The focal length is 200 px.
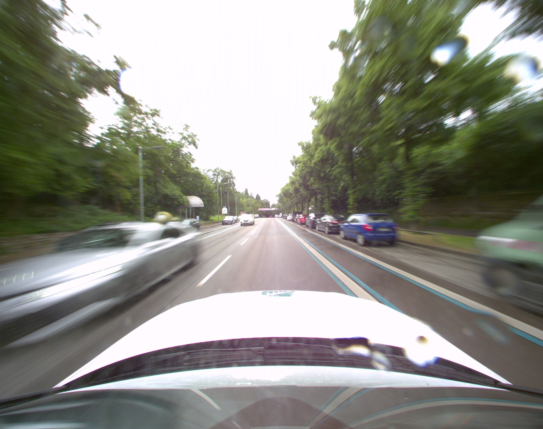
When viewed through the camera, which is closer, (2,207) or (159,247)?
(159,247)

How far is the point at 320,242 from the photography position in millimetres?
10509

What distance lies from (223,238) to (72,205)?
50.2 ft

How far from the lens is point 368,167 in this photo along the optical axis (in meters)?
19.9

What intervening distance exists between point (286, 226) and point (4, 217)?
20.6 metres

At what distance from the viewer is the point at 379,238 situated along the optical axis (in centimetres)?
883

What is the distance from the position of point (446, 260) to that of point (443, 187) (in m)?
13.1

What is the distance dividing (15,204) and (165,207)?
1455cm

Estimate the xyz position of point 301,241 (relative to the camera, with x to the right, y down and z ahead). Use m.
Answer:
(1.42, 1.52, 10.93)

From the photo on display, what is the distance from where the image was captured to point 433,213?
52.2 feet

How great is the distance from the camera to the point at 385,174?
867 inches

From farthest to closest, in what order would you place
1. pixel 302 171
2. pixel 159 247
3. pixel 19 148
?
pixel 302 171
pixel 19 148
pixel 159 247

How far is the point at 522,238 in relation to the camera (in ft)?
10.2

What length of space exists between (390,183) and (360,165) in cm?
318

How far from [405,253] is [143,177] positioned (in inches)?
772

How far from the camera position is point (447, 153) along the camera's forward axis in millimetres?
14011

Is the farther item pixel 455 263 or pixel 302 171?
pixel 302 171

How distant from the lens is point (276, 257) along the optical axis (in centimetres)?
728

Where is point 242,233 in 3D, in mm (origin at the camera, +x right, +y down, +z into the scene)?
(-2777, 1685, 16963)

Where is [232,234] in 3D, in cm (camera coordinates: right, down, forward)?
(-355, 171, 1669)

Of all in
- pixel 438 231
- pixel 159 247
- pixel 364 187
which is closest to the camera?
pixel 159 247

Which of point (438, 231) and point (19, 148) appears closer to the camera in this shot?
point (19, 148)

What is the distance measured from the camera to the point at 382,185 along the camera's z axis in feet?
74.3
